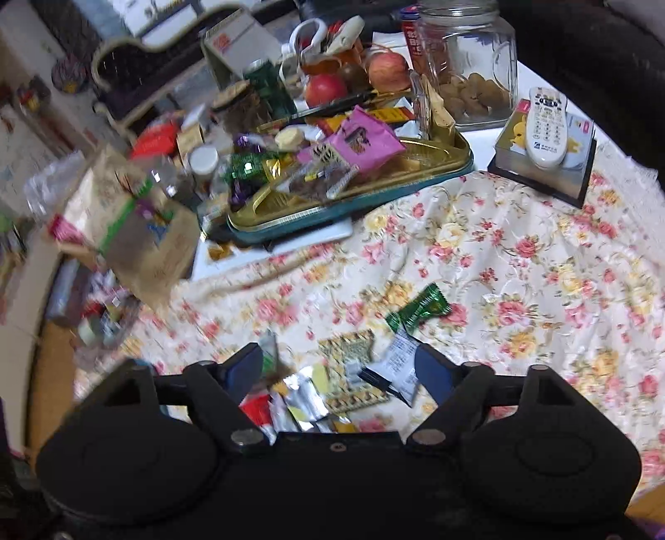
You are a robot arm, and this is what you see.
Input: Which is closer to the camera if you compare the spot at pixel column 535, row 338 and the spot at pixel column 239, row 175?
1: the spot at pixel column 535, row 338 2: the spot at pixel column 239, row 175
Output: 1
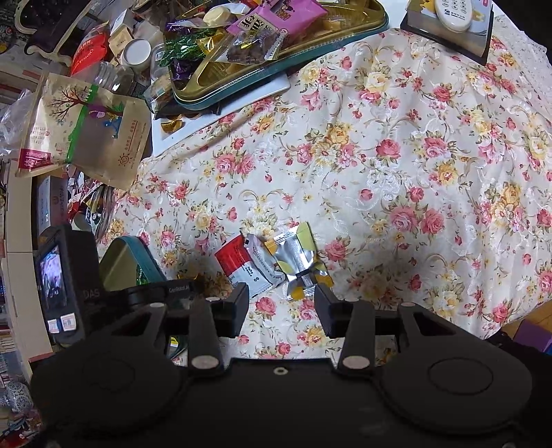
Input: Which is closer to the camera if you compare the spot at pixel column 77, row 233 and the spot at pixel column 408, row 182?
1: the spot at pixel column 77, row 233 2: the spot at pixel column 408, row 182
Output: 1
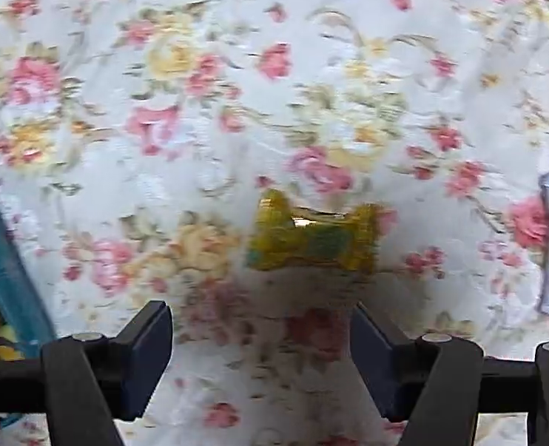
Input: Which is closer to the camera if you compare the spot at pixel column 295, row 143 and the spot at pixel column 12, row 401?
1: the spot at pixel column 12, row 401 2: the spot at pixel column 295, row 143
Output: 1
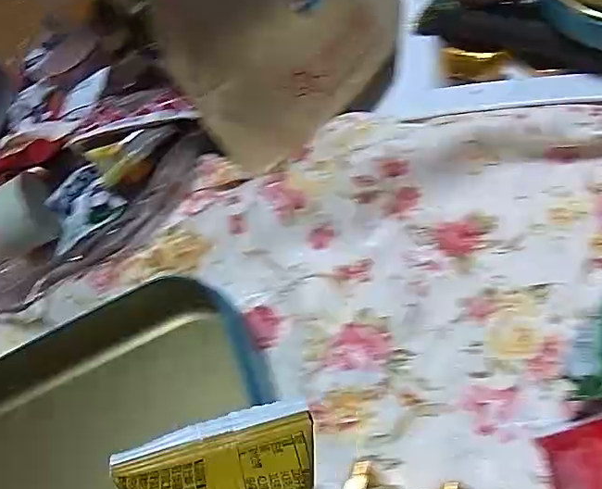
Input: Which is closer to the camera if you compare the spot at pixel column 156, row 133 and the spot at pixel column 556, row 417?
1: the spot at pixel column 156, row 133 2: the spot at pixel column 556, row 417
Output: 2
